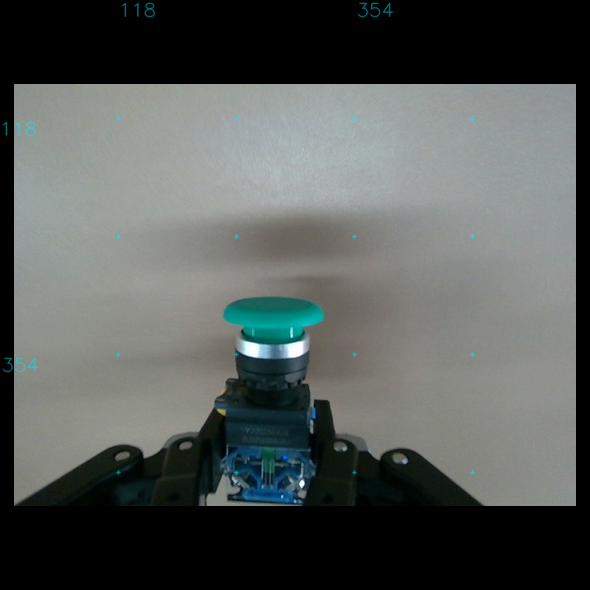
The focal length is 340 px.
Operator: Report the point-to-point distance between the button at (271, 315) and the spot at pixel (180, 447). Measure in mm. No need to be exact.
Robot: About 56 millimetres apart.
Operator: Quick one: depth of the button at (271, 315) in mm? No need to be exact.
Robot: I'd say 132 millimetres.
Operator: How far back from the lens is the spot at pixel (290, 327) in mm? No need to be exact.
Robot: The camera is 132 millimetres from the spot at pixel (290, 327).
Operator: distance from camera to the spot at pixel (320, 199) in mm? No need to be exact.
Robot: It's roughly 225 millimetres from the lens.
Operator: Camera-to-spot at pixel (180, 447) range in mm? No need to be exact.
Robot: It's roughly 116 millimetres from the lens.
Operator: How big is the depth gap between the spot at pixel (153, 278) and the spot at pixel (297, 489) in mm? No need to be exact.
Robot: The gap is 111 millimetres.
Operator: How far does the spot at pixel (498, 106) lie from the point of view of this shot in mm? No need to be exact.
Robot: That's 207 millimetres.
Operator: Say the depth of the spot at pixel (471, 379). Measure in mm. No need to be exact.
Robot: Maybe 259 millimetres.
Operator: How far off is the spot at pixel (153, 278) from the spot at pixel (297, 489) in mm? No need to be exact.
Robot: Roughly 176 millimetres.
